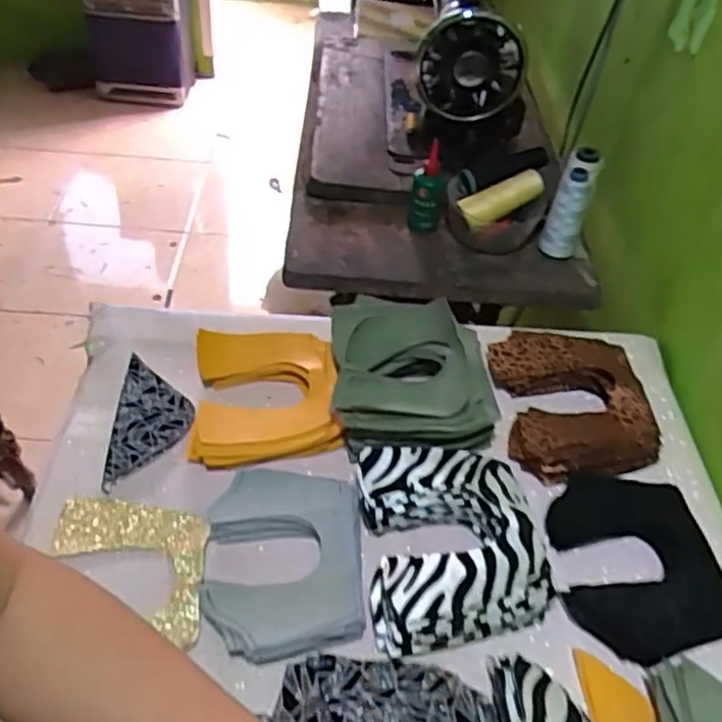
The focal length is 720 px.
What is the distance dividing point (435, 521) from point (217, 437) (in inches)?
8.21

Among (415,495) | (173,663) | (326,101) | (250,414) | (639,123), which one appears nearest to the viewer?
(173,663)

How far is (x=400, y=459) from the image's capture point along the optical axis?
60.6 cm

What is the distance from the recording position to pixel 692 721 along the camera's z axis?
19.02 inches

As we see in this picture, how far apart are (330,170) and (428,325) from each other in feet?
1.23

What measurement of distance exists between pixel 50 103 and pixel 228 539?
2.31 meters

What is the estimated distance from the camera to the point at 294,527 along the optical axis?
1.964 ft

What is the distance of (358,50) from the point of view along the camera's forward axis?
1234mm

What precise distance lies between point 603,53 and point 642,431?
1.836 ft

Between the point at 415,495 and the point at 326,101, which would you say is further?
the point at 326,101

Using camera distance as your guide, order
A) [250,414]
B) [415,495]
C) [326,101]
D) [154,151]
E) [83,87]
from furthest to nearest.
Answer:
[83,87], [154,151], [326,101], [250,414], [415,495]

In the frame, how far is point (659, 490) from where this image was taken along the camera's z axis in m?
0.64

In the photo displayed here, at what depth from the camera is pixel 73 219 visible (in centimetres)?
213.2

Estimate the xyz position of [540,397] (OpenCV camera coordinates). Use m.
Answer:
(0.184, 0.037, 0.737)

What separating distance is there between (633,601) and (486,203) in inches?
20.40

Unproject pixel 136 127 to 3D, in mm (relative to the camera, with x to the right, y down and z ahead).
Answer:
(-746, -773, 2387)

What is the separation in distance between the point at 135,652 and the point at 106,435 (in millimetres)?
355

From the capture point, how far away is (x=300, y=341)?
733mm

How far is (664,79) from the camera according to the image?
82.6 cm

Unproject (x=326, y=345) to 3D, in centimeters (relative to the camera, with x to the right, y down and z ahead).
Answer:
(-3.5, -1.6, 73.4)

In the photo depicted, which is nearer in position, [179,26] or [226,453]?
[226,453]

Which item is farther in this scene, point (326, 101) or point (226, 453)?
point (326, 101)

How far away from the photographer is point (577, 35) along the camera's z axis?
126.0 centimetres
